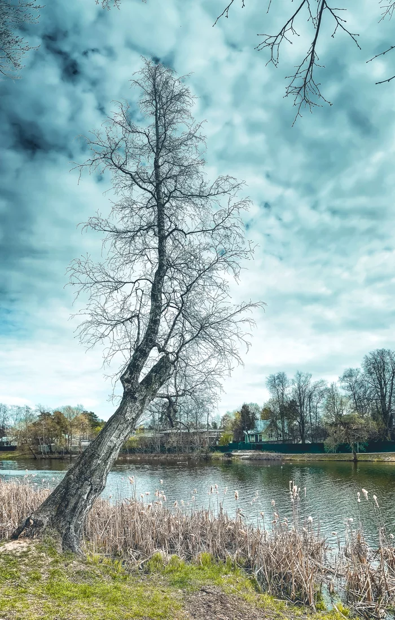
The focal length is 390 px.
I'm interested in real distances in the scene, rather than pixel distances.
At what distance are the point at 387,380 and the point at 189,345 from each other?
5636 cm

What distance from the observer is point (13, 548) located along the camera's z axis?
5.83 m

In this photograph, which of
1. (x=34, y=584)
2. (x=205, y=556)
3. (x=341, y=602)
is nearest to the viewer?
(x=34, y=584)

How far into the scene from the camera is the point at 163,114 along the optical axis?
9.23 meters

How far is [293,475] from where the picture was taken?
30.7m

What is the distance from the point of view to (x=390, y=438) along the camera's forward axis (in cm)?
5153

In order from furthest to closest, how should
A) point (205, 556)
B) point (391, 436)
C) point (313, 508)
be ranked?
1. point (391, 436)
2. point (313, 508)
3. point (205, 556)

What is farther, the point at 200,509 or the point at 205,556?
the point at 200,509

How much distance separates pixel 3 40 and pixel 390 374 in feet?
200

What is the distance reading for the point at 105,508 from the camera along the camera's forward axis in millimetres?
9500

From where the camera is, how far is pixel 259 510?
16.5 metres

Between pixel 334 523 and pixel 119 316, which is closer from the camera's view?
pixel 119 316

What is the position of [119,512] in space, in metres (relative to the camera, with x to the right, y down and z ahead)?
(-1.80, 4.67, 8.96)

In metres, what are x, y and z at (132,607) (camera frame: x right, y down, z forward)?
(-0.81, 3.72, 4.84)

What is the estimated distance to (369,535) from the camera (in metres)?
13.0

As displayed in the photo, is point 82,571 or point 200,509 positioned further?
point 200,509

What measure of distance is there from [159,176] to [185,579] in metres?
8.03

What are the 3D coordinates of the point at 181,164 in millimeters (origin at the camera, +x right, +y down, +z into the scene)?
(-369, -3350, 8922)

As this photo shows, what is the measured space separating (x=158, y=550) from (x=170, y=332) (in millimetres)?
4359

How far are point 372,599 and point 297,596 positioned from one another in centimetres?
116

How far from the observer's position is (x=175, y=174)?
350 inches

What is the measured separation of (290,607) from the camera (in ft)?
19.3

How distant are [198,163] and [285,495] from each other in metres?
18.5
